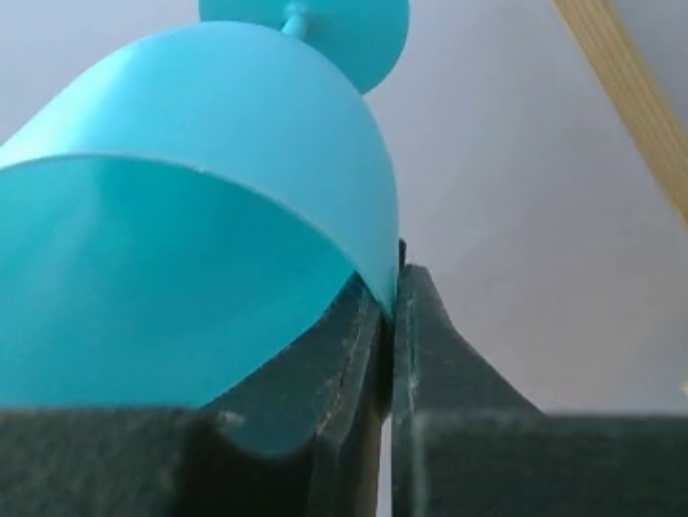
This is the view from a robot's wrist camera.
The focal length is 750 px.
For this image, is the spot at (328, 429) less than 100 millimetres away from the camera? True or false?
True.
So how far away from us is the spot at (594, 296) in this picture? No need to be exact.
874 millimetres.
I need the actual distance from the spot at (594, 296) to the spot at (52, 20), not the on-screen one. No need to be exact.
659 millimetres.
